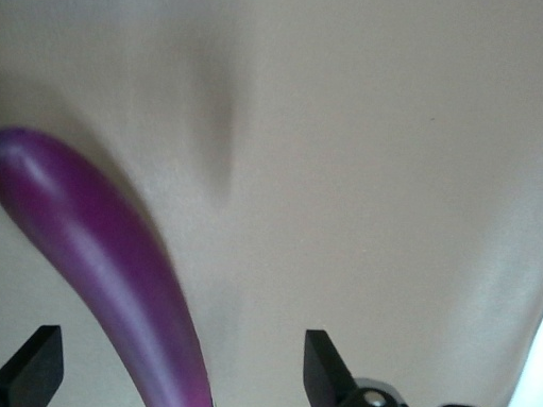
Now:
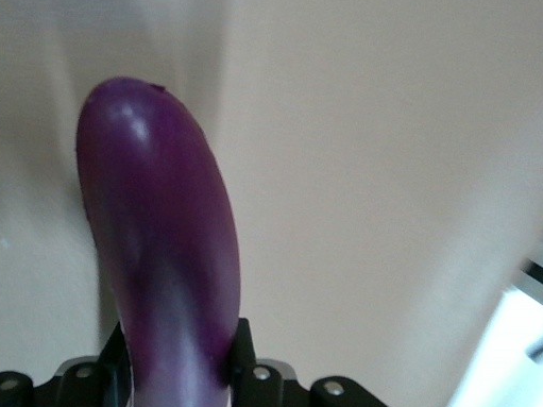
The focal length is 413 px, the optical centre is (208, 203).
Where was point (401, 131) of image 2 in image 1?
[421, 147]
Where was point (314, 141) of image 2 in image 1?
[344, 160]
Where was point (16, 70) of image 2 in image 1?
[104, 114]
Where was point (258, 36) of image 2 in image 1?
[293, 75]
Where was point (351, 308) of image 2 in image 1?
[387, 312]
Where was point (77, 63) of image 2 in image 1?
[149, 105]
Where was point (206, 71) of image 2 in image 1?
[251, 106]
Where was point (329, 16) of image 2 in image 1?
[352, 55]
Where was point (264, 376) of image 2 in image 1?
on the gripper
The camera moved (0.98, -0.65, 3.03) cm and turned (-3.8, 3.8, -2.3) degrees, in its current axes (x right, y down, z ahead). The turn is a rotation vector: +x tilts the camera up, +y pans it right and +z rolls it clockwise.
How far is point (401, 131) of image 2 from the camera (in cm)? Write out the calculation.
Match in image 1: (421, 147)
Lens distortion: small
With the camera's turn undone = (421, 147) rotated by (3.8, -3.8, 2.3) degrees = (392, 129)
Disparity in x = 392 − 401 = -9 px, too small to triangulate
Depth ≈ 19.7 cm
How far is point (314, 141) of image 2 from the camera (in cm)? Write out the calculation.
Match in image 1: (344, 160)
Lens distortion: small
With the camera's turn undone = (344, 160) rotated by (3.8, -3.8, 2.3) degrees = (317, 138)
Disparity in x = 317 − 314 = 3 px, too small to triangulate
Depth ≈ 18.3 cm
